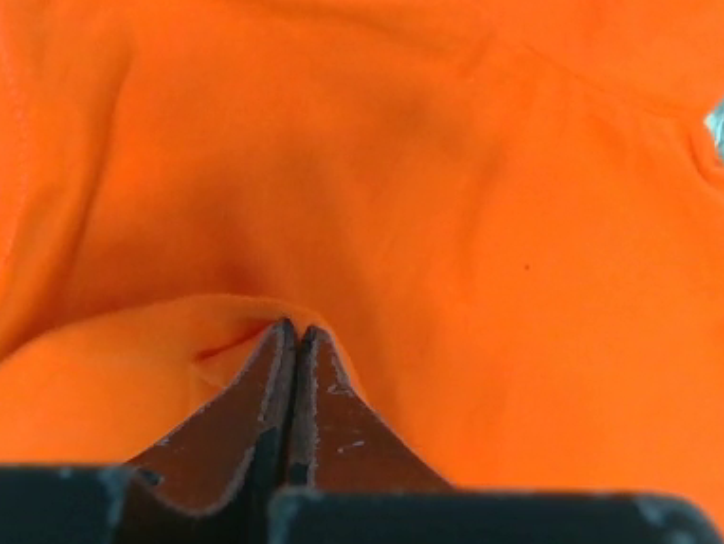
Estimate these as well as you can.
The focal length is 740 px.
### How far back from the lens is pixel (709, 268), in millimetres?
It's about 330 mm away.

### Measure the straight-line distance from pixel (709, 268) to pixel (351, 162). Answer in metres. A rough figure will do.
~0.17 m

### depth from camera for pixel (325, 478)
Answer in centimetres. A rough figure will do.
Estimated at 8 cm.

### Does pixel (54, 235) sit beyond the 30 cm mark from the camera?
No.

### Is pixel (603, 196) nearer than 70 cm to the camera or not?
Yes.

